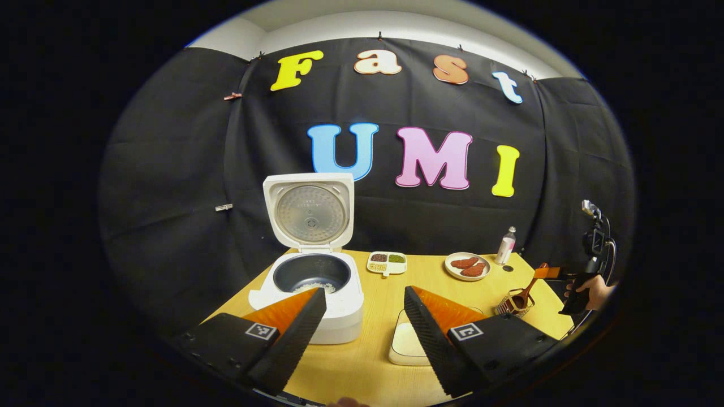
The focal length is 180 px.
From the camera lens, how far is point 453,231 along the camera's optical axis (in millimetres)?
784

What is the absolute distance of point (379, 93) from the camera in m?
0.684

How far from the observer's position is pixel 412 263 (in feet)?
2.336

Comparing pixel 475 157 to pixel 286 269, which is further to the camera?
pixel 475 157

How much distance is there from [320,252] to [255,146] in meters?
0.736

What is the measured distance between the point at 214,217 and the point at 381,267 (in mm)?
890

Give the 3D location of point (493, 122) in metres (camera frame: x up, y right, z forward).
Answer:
(0.475, 0.641, 0.614)

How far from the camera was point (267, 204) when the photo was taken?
445 millimetres

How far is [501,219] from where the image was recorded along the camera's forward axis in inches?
28.88

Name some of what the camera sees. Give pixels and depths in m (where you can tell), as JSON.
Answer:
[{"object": "white rice cooker", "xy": [344, 307], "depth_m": 0.262}, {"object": "spoon", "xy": [529, 285]}]

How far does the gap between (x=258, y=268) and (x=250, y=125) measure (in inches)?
37.61

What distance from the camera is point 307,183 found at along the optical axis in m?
0.432

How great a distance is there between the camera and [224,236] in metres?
0.791

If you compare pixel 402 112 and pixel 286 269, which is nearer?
pixel 286 269

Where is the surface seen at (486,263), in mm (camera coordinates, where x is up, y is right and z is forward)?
(-268, 526, 606)

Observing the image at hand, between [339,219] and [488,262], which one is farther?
[488,262]

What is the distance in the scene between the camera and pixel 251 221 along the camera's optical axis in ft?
2.880

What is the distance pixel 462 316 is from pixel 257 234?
3.493 ft
